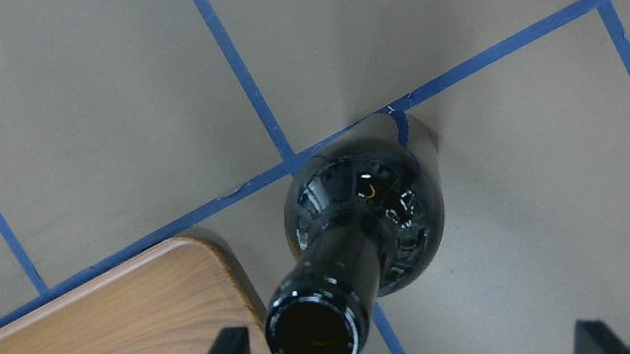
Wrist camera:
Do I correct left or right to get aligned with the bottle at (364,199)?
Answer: left
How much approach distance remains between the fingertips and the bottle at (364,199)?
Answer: 2.3 in
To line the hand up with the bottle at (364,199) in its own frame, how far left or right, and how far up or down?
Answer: 0.6 in to the left, then 1.2 in up
